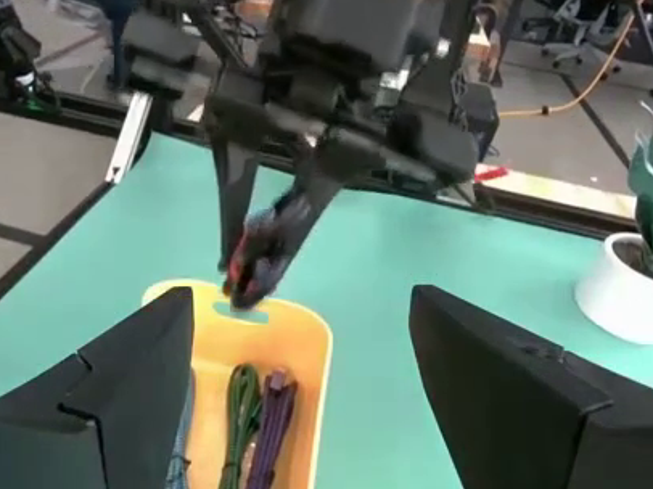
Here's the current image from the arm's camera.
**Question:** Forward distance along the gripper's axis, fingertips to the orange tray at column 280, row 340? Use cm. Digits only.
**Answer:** 25.8

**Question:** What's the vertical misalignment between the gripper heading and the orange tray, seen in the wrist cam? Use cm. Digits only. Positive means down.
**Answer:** 17.4

